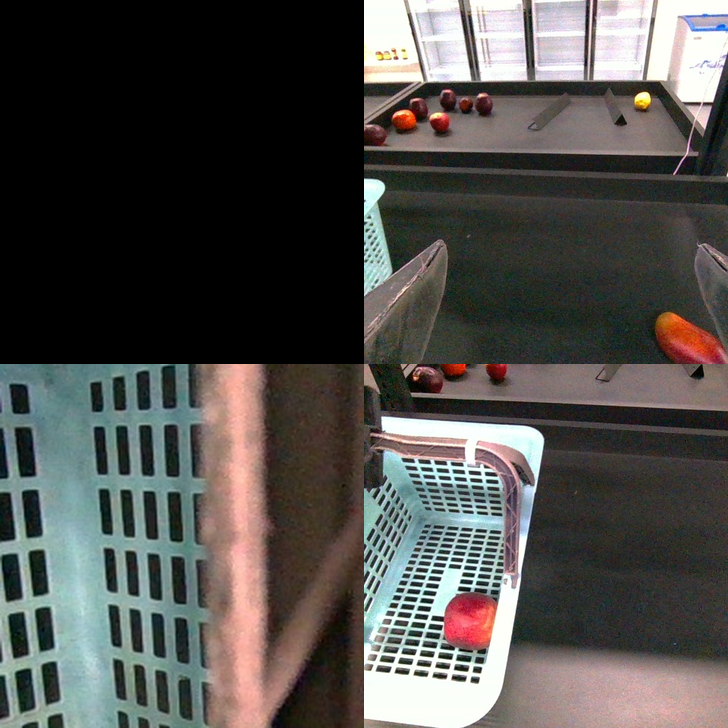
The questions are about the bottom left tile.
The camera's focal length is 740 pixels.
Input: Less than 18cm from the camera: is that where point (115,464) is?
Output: Nope
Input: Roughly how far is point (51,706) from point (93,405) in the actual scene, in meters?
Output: ~0.139m
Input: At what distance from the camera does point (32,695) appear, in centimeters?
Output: ~34.9cm
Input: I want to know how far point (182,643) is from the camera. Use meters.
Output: ~0.312m
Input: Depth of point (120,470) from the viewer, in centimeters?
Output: ~32.2cm
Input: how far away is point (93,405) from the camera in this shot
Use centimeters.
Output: ~32.6cm
